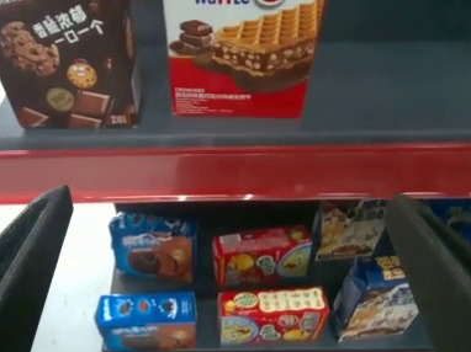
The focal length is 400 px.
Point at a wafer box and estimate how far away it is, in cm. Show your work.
Position in the image: (241, 43)
Opposite edges: (169, 59), (312, 59)
Apparent size = 312 - 169 = 143 px
Physical size ≈ 9.2 cm
Depth = focal length × physical size / apparent size = 400 × 9.2 / 143 = 25.7 cm
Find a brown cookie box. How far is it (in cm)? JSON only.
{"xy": [61, 44], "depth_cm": 24.4}
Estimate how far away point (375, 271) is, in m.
0.495
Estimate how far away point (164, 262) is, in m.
0.634
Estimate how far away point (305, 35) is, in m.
0.245
